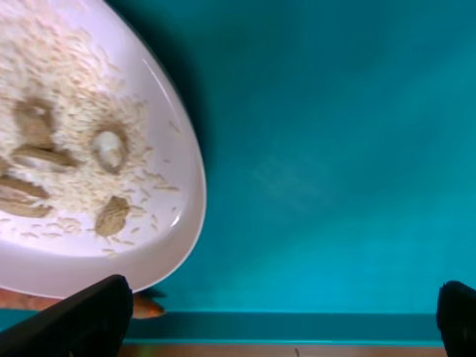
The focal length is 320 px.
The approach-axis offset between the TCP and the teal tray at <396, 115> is 2.6 in.
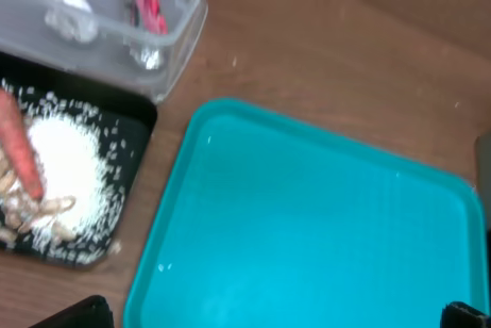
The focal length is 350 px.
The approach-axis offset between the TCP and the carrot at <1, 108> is 10.3 in.
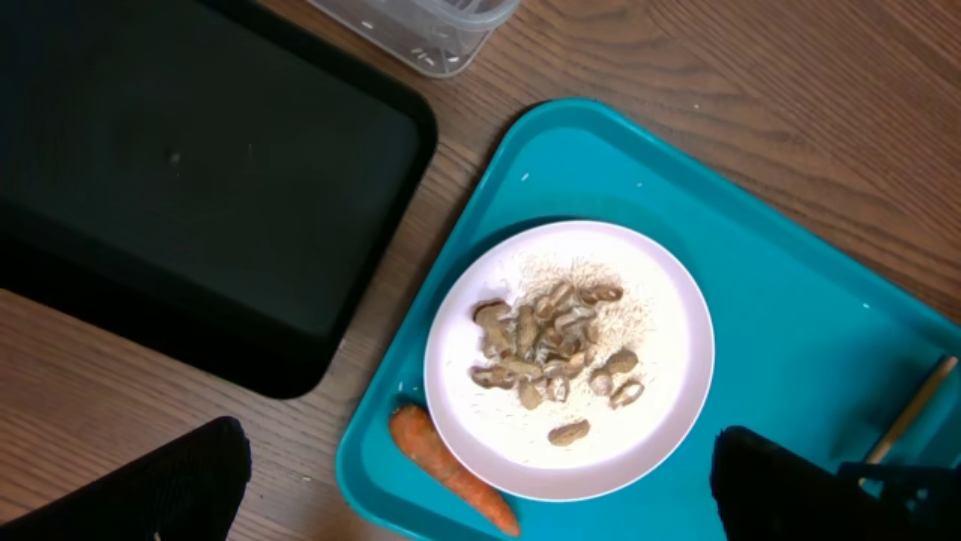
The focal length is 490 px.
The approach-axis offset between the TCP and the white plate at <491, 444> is 6.7 in.
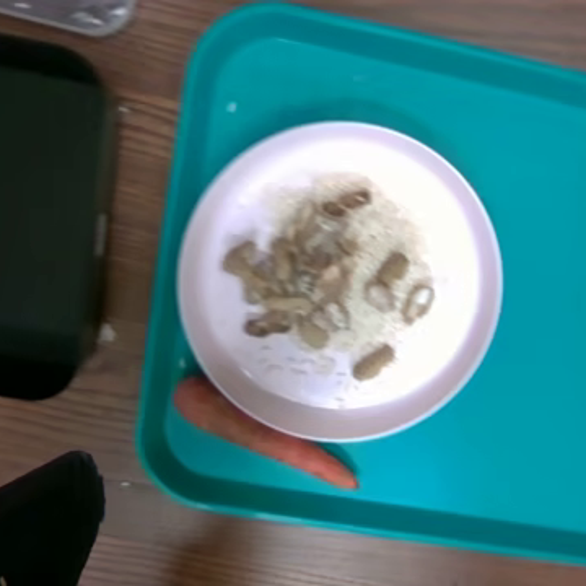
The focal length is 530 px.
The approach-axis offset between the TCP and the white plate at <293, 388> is 7.8 in.
